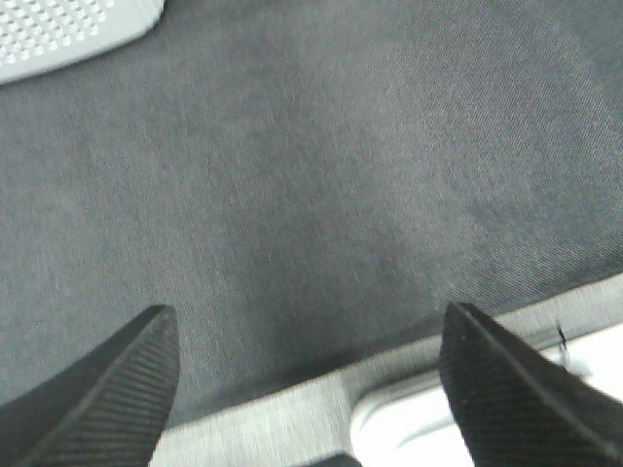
Depth-wise, which is further back, the point at <158, 339> or the point at <56, 449>?
A) the point at <56, 449>
B) the point at <158, 339>
B)
Less than 30 centimeters from the camera: is that where the point at <475, 222> is?
A) No
B) Yes
A)
What is the depth value of the point at <346, 254>?
A) 35.1 centimeters
B) 23.3 centimeters
A)
